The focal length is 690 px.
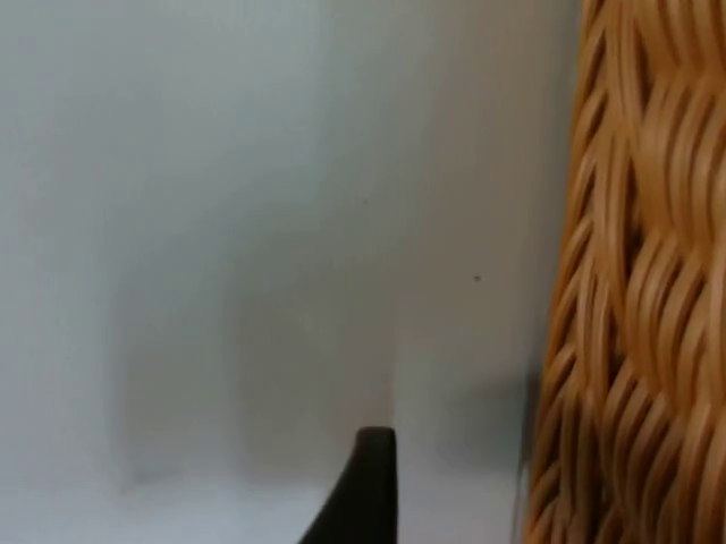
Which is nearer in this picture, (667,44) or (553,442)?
(667,44)

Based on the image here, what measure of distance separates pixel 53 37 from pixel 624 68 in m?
0.082

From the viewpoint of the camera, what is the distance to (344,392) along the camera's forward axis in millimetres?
126

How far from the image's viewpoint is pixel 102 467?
111mm

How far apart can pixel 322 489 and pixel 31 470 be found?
4.9 cm

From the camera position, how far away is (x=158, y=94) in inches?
3.97

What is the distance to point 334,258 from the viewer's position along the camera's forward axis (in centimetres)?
11.9

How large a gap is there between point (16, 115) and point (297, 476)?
0.074 metres

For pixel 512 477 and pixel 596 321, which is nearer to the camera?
pixel 596 321

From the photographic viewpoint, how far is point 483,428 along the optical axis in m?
0.139

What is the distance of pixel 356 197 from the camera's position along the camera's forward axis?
0.118 m

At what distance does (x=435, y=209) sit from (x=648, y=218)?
1.41 inches

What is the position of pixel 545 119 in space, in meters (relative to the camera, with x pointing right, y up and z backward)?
(0.032, 0.030, -0.126)

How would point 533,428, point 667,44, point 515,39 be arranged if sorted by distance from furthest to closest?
point 533,428, point 515,39, point 667,44

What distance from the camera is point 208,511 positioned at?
0.395ft

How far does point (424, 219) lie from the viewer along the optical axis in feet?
0.407

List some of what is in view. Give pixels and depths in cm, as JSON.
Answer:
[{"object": "basket", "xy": [635, 285], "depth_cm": 10.6}, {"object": "white table", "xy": [226, 226], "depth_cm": 11.0}]

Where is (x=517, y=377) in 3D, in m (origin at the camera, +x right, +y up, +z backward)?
(0.030, -0.019, -0.138)
